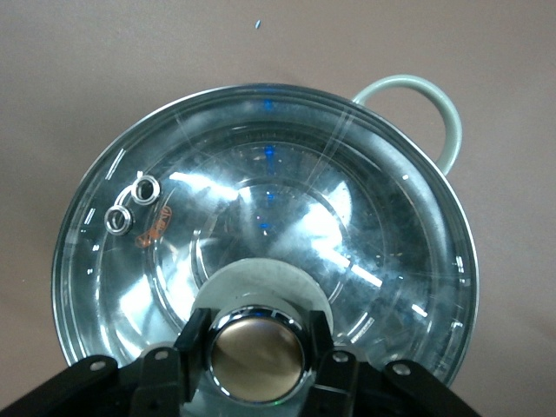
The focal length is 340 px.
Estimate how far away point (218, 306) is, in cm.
15.4
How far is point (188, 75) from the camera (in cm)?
29.7
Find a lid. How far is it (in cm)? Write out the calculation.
Position in the image: (142, 234)
Opposite edges: (65, 218), (471, 239)
Apparent size = sqrt((471 - 65)^2 + (239 - 218)^2) = 407 px
Actual size: about 22.0 cm
Depth = focal length * actual size / apparent size = 340 * 22.0 / 407 = 18.4 cm
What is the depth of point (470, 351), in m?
0.339
